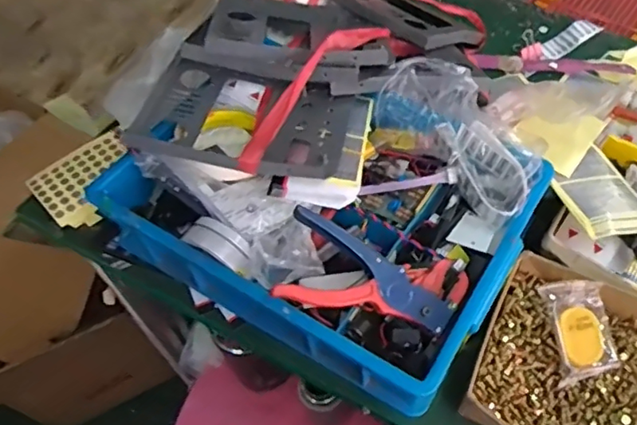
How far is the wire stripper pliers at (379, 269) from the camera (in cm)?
49.1
